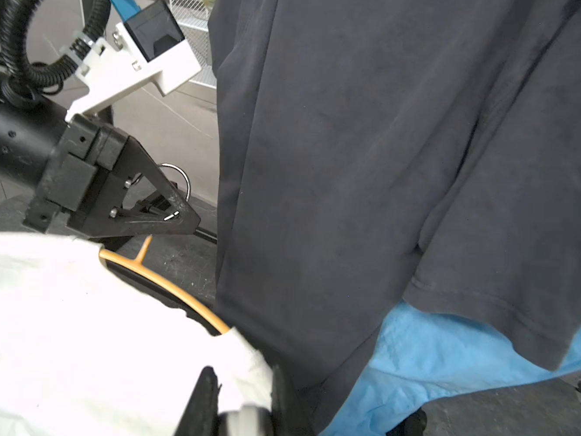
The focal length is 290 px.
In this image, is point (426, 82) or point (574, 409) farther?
point (574, 409)

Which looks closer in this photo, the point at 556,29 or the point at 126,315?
the point at 556,29

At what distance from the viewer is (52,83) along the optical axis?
0.150 meters

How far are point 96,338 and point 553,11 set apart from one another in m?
0.359

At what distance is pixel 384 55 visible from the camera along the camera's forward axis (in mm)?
250

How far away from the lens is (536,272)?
0.666 ft

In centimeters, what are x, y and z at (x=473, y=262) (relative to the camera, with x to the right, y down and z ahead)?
(12.6, 2.9, 22.6)

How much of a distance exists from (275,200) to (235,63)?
166mm

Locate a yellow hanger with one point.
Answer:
(164, 281)

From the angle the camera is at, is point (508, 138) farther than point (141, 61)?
Yes

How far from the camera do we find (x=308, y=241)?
34.5 cm

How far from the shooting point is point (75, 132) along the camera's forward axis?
0.139 m

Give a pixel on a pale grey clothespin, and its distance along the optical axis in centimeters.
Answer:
(247, 431), 6.6 centimeters

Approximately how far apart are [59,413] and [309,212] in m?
0.286

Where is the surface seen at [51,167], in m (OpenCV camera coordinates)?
(-0.126, -0.025, 0.138)

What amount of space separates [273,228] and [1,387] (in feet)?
0.955

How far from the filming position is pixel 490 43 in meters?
0.200

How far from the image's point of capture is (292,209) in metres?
0.355

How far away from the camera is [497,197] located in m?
0.211
